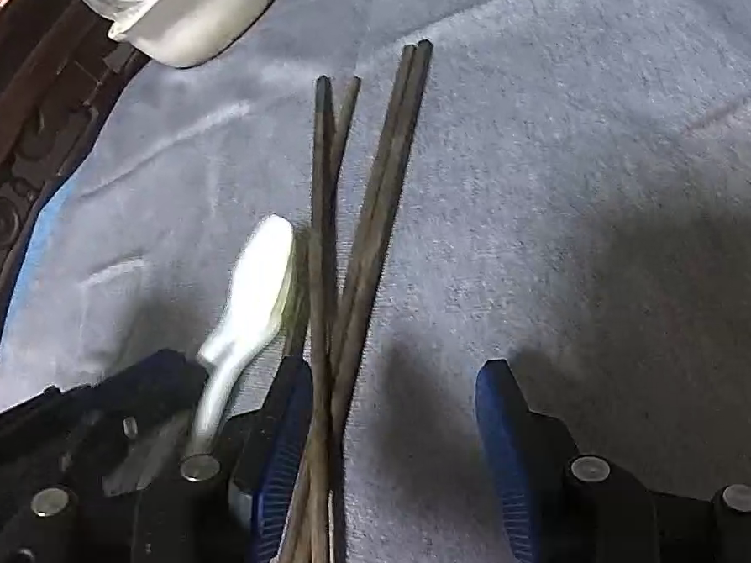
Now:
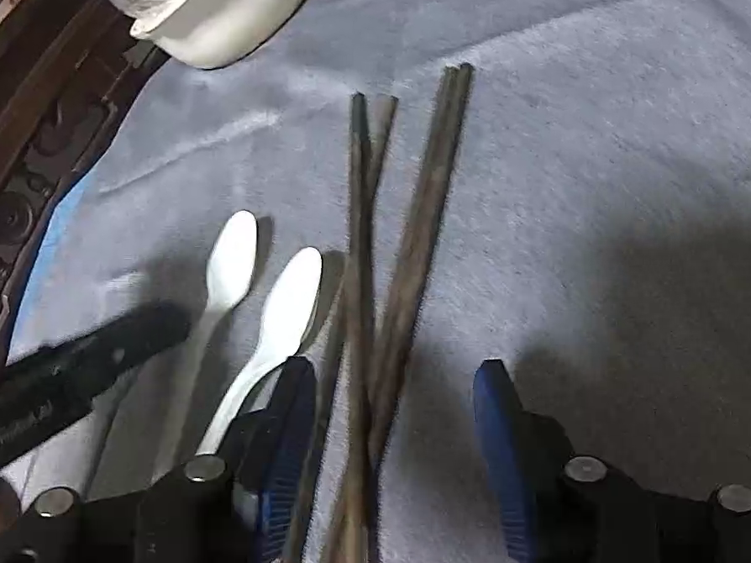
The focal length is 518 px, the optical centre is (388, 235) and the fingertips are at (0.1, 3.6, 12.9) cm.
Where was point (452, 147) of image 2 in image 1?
[411, 119]
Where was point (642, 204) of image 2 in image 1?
[596, 159]
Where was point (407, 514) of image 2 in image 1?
[373, 477]
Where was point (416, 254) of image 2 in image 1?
[375, 221]
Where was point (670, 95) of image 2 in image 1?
[624, 55]
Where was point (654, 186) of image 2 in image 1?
[608, 141]
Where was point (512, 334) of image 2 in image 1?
[470, 292]
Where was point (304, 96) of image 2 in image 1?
[274, 85]
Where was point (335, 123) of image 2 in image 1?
[303, 108]
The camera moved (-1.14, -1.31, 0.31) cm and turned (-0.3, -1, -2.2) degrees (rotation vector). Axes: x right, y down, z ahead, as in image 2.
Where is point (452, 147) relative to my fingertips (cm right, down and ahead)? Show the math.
Match in image 1: (411, 119)
Lens distortion: small
Corrected for the turn = (411, 119) rotated by (0.3, 1, 2.2) degrees = (425, 117)
Parallax in y = 117 - 147 = -30 px
Pixels from centre = 117 - 235 = -118 px
Depth = (focal length * move down - pixels from centre * move ahead) / parallax = (518 * (-1.31) - (-118) * 0.31) / (-30) = (-678.58 - (-36.58)) / (-30) = -642 / (-30) = 21.4 cm
Right of the camera = (x - centre x) * depth / focal length = (452 - 388) * 21.4 / 518 = 2.6 cm
Down from the camera = (y - centre y) * depth / focal length = (147 - 235) * 21.4 / 518 = -3.6 cm
From the fingertips = (right, down, depth) - fingertips = (2.6, -3.6, 21.4) - (0.1, 3.6, 12.9) = (2.5, -7.2, 8.5) cm
If I closed now, would that point be between the fingertips? no
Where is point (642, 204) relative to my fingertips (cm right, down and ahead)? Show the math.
Match in image 1: (596, 159)
Lens distortion: large, but it has little effect on this depth
Corrected for the turn = (596, 159) rotated by (0.3, 1, 2.2) degrees = (610, 164)
Parallax in y = 164 - 204 = -40 px
Pixels from centre = 164 - 235 = -71 px
Depth = (focal length * move down - pixels from centre * move ahead) / parallax = (518 * (-1.31) - (-71) * 0.31) / (-40) = (-678.58 - (-22.01)) / (-40) = -656.57 / (-40) = 16.4 cm
Right of the camera ≈ 8.8 cm
Down from the camera ≈ -1.1 cm
From the fingertips = (right, down, depth) - fingertips = (8.8, -1.1, 16.4) - (0.1, 3.6, 12.9) = (8.7, -4.7, 3.5) cm
If I closed now, would that point be between the fingertips? no
